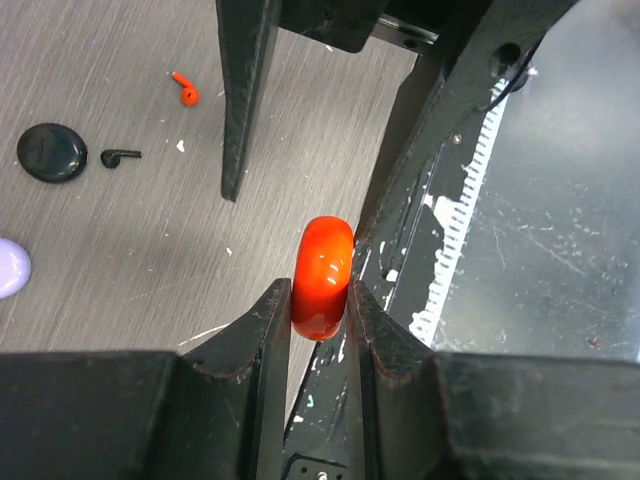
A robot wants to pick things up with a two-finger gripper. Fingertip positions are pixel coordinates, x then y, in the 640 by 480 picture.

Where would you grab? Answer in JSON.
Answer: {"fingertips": [[118, 191], [119, 129]]}

